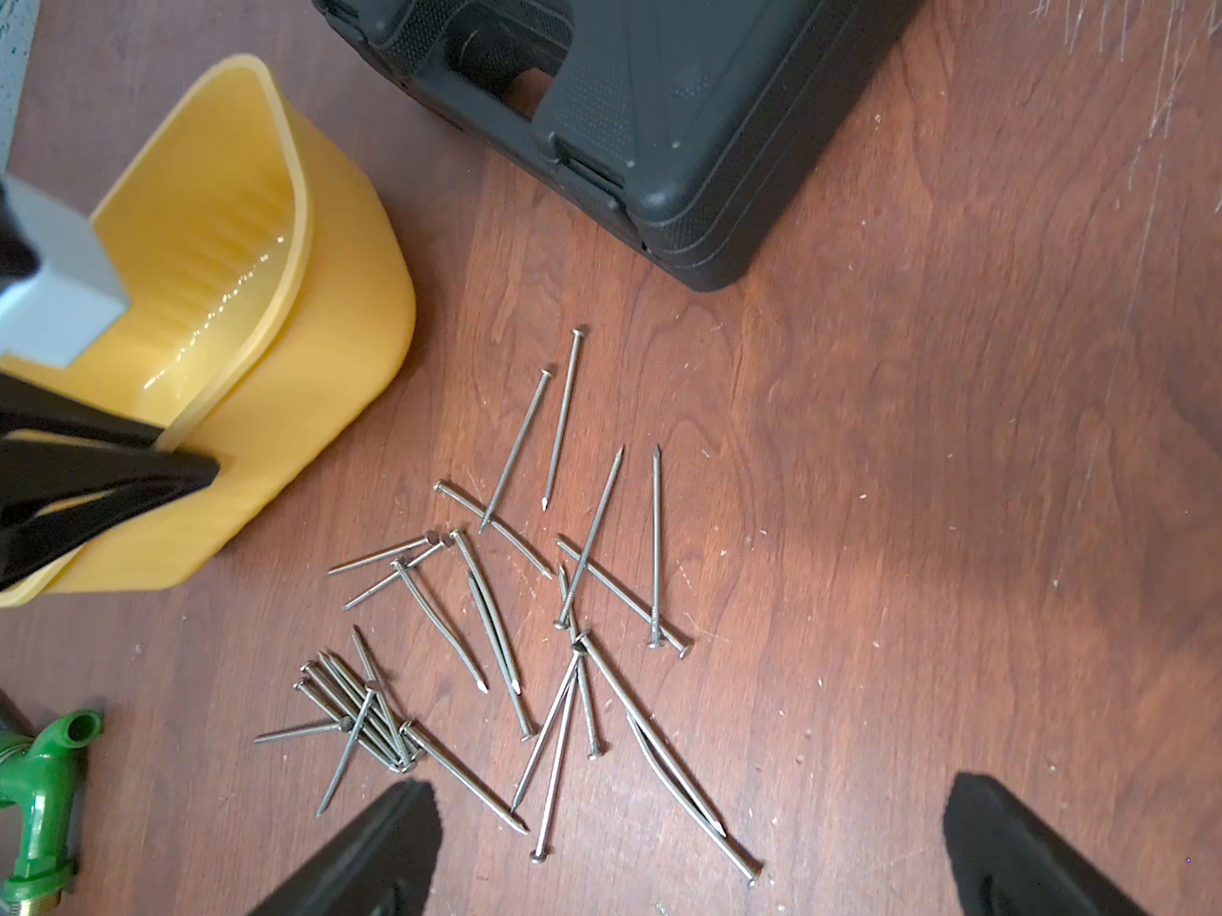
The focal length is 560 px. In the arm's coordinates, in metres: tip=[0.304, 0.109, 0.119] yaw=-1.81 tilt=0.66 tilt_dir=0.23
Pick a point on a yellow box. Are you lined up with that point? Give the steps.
Yellow box: pixel (257, 343)
Spot straight below the gripper: (803, 683)
Offset right in the picture ≈ -0.189 m
Offset up in the picture ≈ 0.115 m
Picture right, in the arm's axes = (cos(yaw), sin(yaw)) = (cos(-1.81), sin(-1.81)) = (-0.237, -0.972)
Picture up, in the arm's axes = (-sin(yaw), cos(yaw)) = (0.972, -0.237)
Move = offset right × picture right + offset up × picture up = -0.189 × (-0.237, -0.972) + 0.115 × (0.972, -0.237) = (0.157, 0.156) m
Goal = tip + move = (0.304, 0.109) + (0.157, 0.156) = (0.461, 0.265) m
Distance to move = √(0.157² + 0.156²) = 0.221 m
Lined up (within 0.02 m)? 0.221 ≥ 0.02, so no
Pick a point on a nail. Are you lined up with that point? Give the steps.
Nail: pixel (541, 371)
Spot straight below the gripper: (803, 683)
Offset right in the picture ≈ -0.112 m
Offset up in the picture ≈ 0.118 m
Picture right, in the arm's axes = (cos(yaw), sin(yaw)) = (cos(-1.81), sin(-1.81)) = (-0.237, -0.972)
Picture up, in the arm's axes = (-sin(yaw), cos(yaw)) = (0.972, -0.237)
Move = offset right × picture right + offset up × picture up = -0.112 × (-0.237, -0.972) + 0.118 × (0.972, -0.237) = (0.141, 0.081) m
Goal = tip + move = (0.304, 0.109) + (0.141, 0.081) = (0.445, 0.190) m
Distance to move = √(0.141² + 0.081²) = 0.163 m
Lined up (within 0.02 m)? 0.163 ≥ 0.02, so no
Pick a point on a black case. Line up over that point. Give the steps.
Black case: pixel (697, 102)
Spot straight below the gripper: (803, 683)
Offset right in the picture ≈ -0.017 m
Offset up in the picture ≈ 0.165 m
Picture right, in the arm's axes = (cos(yaw), sin(yaw)) = (cos(-1.81), sin(-1.81)) = (-0.237, -0.972)
Picture up, in the arm's axes = (-sin(yaw), cos(yaw)) = (0.972, -0.237)
Move = offset right × picture right + offset up × picture up = -0.017 × (-0.237, -0.972) + 0.165 × (0.972, -0.237) = (0.164, -0.023) m
Goal = tip + move = (0.304, 0.109) + (0.164, -0.023) = (0.468, 0.086) m
Distance to move = √(0.164² + (-0.023)²) = 0.166 m
Already lined up (within 0.02 m)? 0.166 ≥ 0.02, so no
